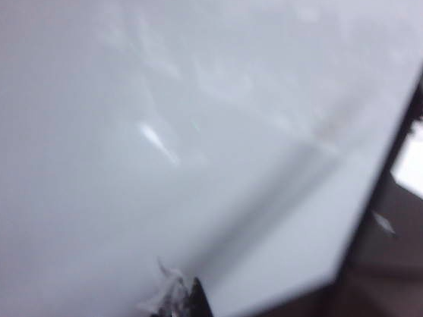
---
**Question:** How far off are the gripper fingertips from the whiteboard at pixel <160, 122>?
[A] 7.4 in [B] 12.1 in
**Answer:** [B] 12.1 in

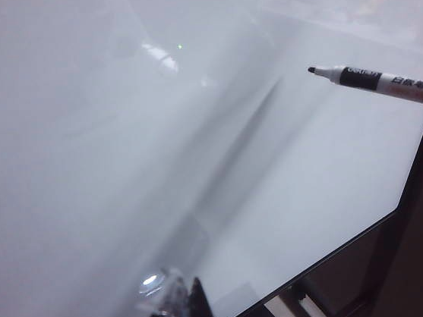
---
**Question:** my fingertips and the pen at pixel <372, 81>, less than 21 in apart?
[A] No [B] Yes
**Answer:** [B] Yes

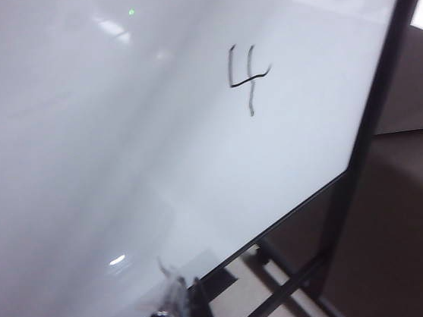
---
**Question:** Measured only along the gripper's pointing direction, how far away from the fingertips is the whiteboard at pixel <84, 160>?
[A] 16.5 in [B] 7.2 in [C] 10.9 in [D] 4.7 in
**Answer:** [B] 7.2 in

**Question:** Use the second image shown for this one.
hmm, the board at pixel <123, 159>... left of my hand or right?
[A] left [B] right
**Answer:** [A] left

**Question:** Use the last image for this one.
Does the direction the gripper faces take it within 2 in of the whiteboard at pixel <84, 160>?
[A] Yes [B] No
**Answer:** [B] No

